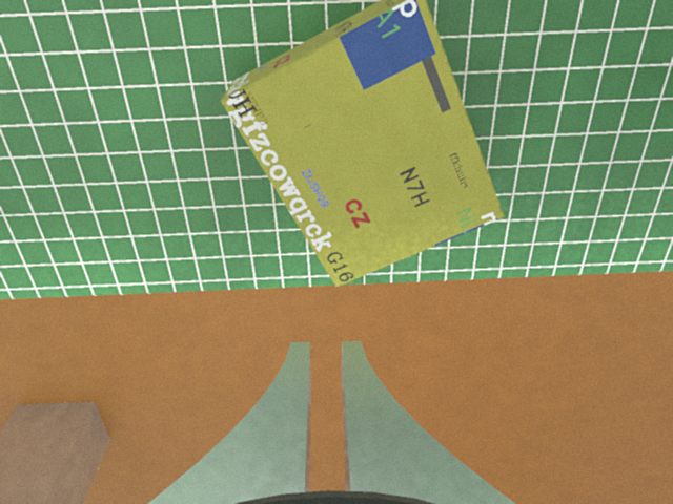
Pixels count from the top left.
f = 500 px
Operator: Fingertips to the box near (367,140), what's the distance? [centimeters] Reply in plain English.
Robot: Distance is 11.5 centimetres.
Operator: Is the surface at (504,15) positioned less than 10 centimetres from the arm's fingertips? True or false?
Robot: False.
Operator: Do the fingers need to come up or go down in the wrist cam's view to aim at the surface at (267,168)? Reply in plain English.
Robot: It has to go up to point at the surface at (267,168).
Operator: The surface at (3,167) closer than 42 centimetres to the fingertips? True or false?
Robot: True.
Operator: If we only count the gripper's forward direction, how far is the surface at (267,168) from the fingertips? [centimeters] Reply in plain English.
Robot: 11.1 centimetres in the pointing direction.
